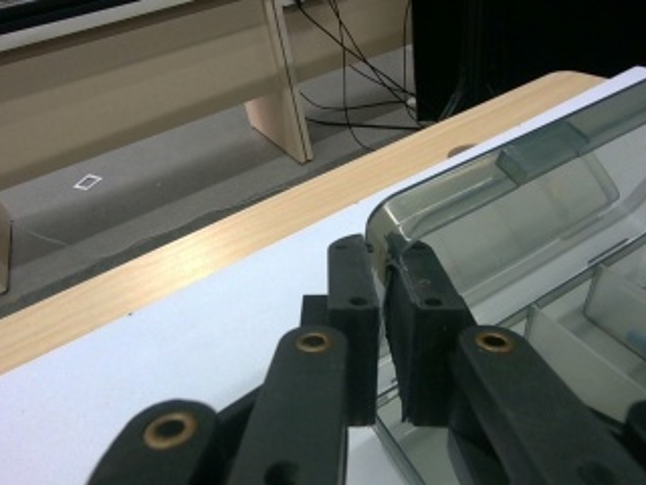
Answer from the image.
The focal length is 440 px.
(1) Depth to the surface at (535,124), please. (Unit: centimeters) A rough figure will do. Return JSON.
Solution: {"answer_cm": 43}
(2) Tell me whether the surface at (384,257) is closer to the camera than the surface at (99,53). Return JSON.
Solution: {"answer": true}
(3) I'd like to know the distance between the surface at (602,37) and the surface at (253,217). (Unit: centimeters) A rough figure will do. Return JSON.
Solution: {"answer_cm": 107}
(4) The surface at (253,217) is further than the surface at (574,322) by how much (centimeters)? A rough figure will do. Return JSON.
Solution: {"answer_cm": 18}
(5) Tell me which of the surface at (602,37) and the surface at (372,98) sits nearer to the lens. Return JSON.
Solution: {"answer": "surface at (602,37)"}
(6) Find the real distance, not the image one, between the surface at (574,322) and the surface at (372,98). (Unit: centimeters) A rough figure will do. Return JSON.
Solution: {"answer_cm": 201}
